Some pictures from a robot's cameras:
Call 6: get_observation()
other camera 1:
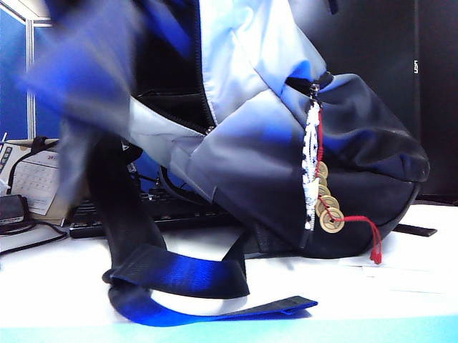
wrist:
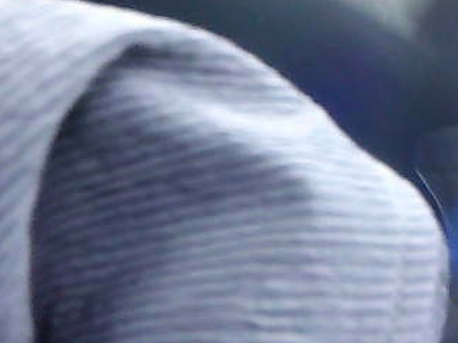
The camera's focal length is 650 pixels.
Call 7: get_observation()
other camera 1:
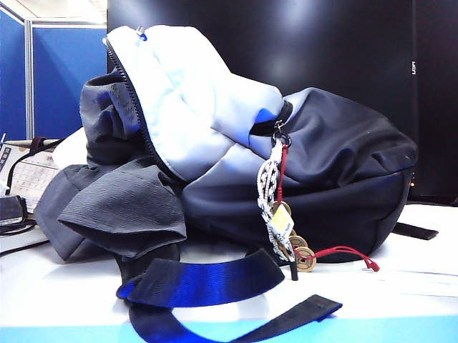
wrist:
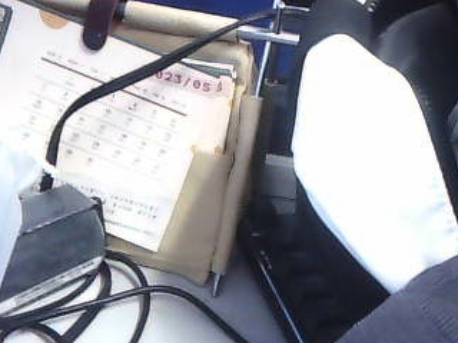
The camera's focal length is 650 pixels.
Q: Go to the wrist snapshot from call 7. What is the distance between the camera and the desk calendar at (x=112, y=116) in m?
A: 0.39 meters
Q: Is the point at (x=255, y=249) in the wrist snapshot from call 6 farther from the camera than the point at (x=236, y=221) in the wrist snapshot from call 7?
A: no
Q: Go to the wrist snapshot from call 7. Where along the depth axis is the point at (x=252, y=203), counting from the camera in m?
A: 0.41 meters
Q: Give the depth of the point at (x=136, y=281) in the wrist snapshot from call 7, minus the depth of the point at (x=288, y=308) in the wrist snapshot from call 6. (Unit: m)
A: 0.31 meters
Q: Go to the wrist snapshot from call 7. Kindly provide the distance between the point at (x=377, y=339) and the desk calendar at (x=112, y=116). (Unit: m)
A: 0.22 meters
